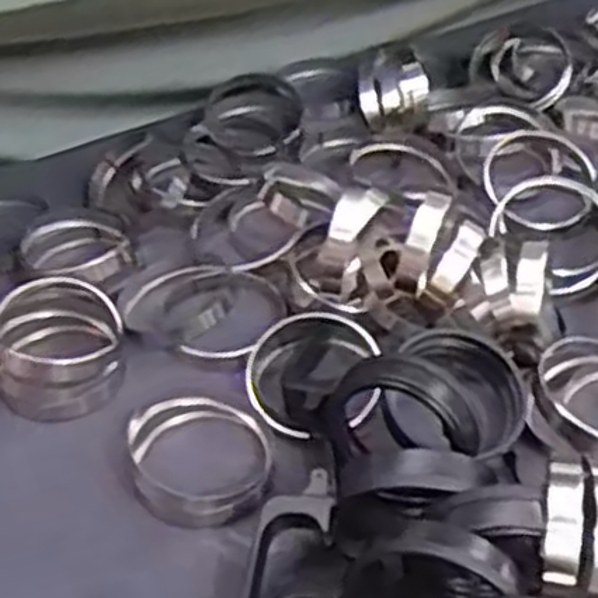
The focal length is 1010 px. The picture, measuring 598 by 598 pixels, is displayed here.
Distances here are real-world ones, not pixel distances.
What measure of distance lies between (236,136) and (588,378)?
1.039 ft

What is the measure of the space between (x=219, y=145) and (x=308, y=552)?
0.35 meters

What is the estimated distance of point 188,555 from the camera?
0.48m

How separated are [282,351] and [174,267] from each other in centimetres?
10.1

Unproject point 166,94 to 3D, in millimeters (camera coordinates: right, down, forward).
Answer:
(-105, -161, 797)

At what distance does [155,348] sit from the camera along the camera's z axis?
564 millimetres

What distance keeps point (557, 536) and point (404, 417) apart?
0.438 feet

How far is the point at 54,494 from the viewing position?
509 millimetres

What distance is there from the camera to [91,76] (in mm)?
755

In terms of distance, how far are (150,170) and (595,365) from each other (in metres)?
0.33

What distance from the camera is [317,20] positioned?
2.810 feet

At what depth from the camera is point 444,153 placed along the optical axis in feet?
2.29

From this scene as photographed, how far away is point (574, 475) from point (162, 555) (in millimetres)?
194

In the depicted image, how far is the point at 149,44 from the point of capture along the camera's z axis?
2.589 ft

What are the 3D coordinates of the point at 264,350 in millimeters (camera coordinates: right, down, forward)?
(-19, 29, 569)

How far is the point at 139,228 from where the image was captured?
0.67m

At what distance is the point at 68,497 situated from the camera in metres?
0.51

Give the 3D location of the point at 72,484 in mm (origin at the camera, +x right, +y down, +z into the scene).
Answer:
(-115, 94, 511)
